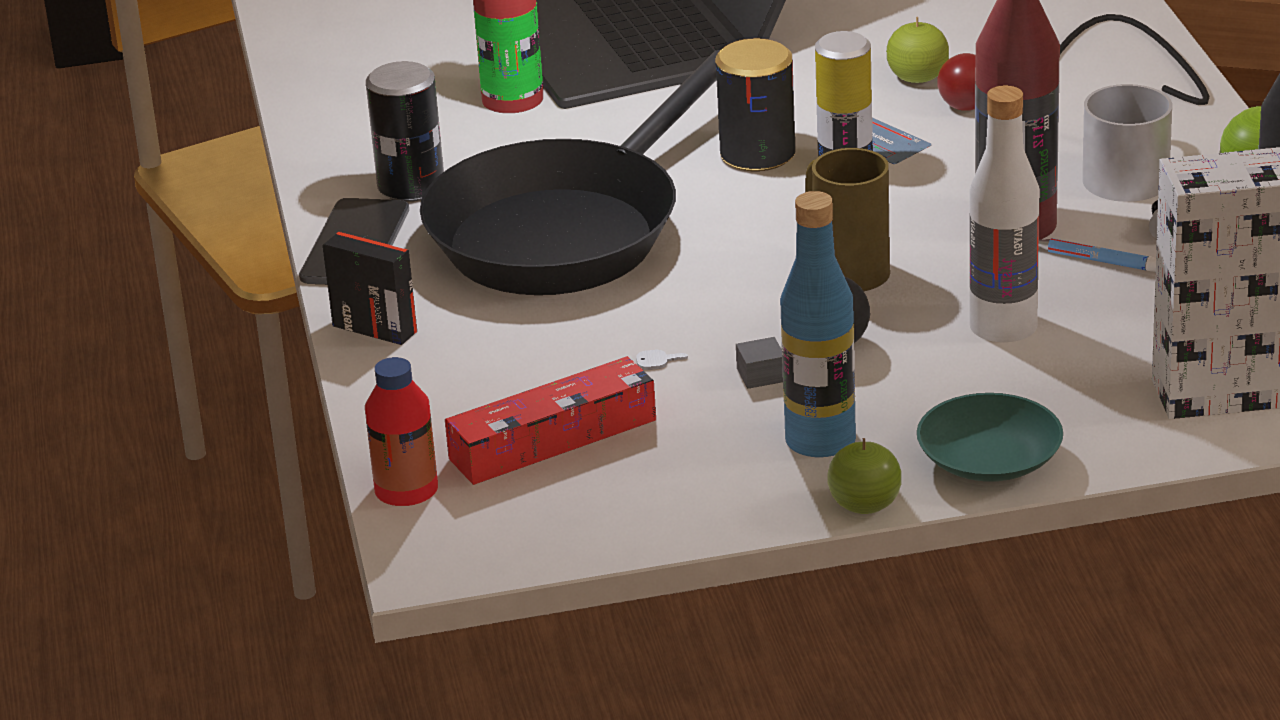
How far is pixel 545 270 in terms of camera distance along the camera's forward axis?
2.928 m

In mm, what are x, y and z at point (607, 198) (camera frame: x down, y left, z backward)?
(-154, 31, -3102)

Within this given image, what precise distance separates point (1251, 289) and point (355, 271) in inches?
30.99

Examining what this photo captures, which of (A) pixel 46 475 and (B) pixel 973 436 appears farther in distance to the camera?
(A) pixel 46 475

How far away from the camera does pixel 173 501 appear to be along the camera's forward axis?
14.396ft

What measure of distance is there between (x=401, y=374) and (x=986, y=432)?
497mm

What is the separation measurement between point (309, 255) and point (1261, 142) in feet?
2.892

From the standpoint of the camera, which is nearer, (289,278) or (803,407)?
(803,407)

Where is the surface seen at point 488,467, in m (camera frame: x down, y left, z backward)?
(0.090, 0.127, -2.712)

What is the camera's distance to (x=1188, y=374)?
2.717m

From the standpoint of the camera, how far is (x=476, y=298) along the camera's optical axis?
2968 millimetres

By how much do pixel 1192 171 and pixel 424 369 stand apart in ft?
2.288

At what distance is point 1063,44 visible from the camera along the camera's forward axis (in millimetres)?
3314

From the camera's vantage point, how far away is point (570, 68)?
331.7 centimetres

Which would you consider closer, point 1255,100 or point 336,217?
point 336,217

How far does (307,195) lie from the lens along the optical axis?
123.92 inches

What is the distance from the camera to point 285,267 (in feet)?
13.090
